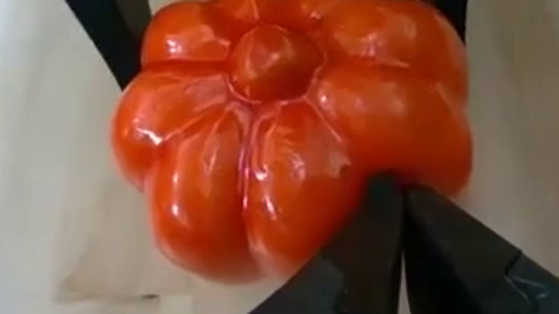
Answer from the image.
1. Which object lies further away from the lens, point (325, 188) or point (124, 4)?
Point (124, 4).
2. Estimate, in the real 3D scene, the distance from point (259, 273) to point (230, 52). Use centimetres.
~4.2 centimeters.
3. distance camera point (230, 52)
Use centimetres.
~11.0 centimeters.
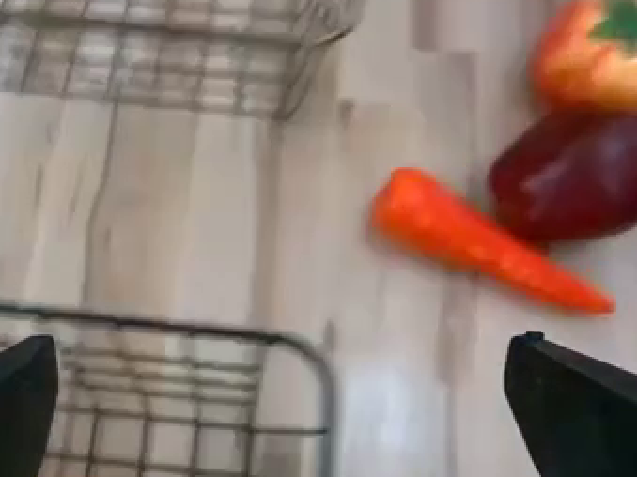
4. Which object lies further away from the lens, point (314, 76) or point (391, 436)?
Point (314, 76).
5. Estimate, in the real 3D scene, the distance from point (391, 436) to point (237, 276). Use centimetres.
~12.4 centimeters.
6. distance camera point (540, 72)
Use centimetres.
~38.9 centimeters.
